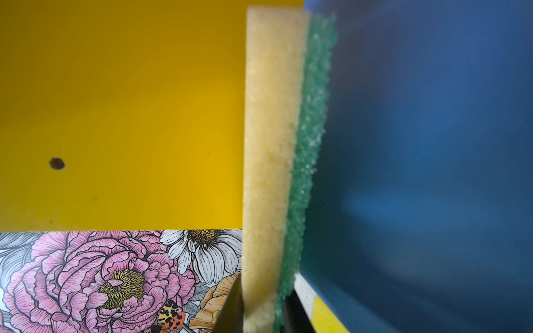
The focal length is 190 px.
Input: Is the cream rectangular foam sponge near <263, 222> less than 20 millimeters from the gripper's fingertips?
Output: No
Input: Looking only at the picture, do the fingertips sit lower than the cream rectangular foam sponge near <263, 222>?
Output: Yes
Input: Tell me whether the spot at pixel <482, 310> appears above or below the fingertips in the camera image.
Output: Below
